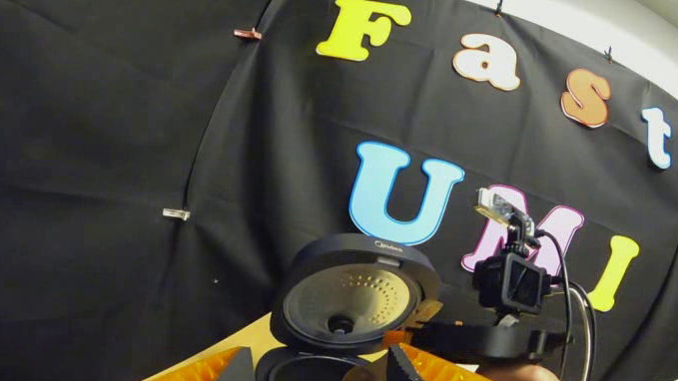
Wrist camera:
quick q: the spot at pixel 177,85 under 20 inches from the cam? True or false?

false

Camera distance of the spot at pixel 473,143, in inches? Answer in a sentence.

From the viewpoint of this photo, the spot at pixel 473,143 is 37.0 inches away.

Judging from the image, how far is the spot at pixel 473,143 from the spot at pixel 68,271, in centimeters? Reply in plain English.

Straight-line distance, the spot at pixel 473,143 to the spot at pixel 68,271: 123.3 centimeters.

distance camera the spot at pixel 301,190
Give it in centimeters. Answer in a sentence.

The spot at pixel 301,190 sits 100.9 centimeters from the camera.

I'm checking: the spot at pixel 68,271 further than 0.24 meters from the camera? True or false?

true

